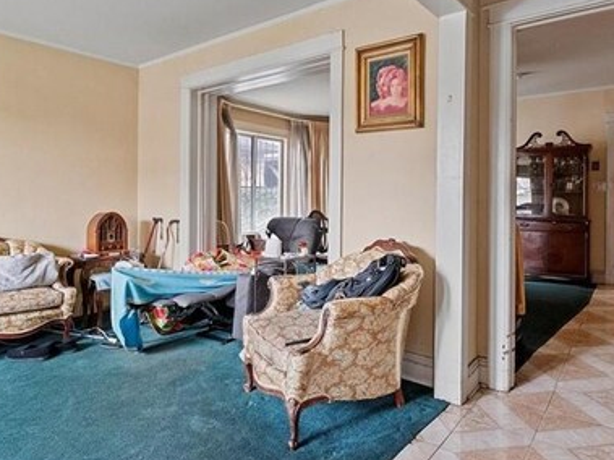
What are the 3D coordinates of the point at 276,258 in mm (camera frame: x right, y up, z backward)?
(-233, -212, -3561)

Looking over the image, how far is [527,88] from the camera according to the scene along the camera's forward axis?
5.35 m

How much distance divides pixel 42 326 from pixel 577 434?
3.62 metres

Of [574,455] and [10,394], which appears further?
[10,394]

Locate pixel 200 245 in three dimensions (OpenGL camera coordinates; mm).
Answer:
(-1044, -130, -4449)

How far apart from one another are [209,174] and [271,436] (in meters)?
2.84

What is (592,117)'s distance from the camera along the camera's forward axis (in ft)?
17.6

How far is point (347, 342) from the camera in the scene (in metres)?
2.16

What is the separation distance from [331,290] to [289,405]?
0.70 m

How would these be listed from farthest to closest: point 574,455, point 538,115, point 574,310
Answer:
point 538,115 → point 574,310 → point 574,455

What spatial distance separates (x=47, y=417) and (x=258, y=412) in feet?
3.60

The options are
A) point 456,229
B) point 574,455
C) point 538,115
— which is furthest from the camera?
point 538,115

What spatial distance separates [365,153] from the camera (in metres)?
2.90

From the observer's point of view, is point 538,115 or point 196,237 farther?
point 538,115

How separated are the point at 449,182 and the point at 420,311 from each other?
33.6 inches

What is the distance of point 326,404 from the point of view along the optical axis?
8.03 feet

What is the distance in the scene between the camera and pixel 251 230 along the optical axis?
6742mm

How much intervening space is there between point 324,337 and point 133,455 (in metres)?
0.99

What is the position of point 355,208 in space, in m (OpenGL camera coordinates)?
(0.35, 0.16, -2.99)

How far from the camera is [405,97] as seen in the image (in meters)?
2.65

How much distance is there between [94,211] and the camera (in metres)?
4.56

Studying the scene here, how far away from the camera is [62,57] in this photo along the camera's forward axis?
420 centimetres

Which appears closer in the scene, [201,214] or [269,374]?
[269,374]
